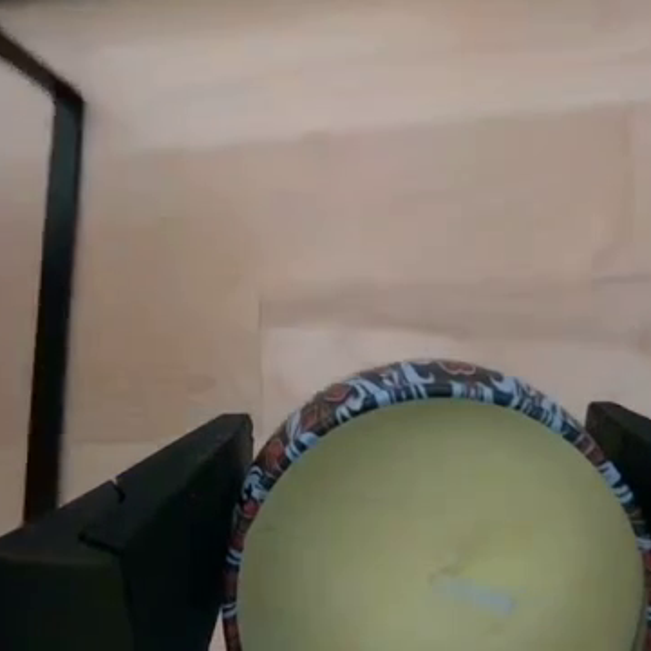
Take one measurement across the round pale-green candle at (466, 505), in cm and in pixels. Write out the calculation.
Actual size ≈ 5.6 cm
Opposite edges: (237, 505), (637, 505)
Size in the image = 637 - 237 = 400 px
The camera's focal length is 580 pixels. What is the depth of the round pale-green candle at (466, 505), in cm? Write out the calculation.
Distance = focal length × actual size / size in the image = 580 × 5.6 / 400 = 8.1 cm
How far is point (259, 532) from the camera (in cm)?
8.1
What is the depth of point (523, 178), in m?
0.171
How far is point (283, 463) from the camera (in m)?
0.081
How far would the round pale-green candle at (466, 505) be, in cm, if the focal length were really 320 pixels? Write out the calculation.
Distance = focal length × actual size / size in the image = 320 × 5.6 / 400 = 4.5 cm
